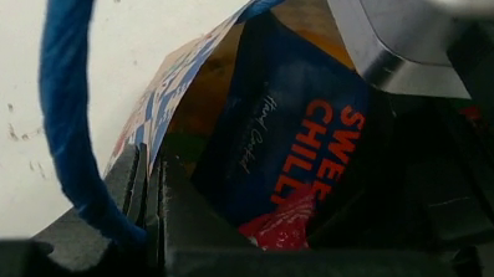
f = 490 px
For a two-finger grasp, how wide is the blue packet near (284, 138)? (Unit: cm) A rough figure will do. ~7 centimetres
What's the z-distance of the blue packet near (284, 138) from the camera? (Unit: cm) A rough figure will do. ~24 centimetres
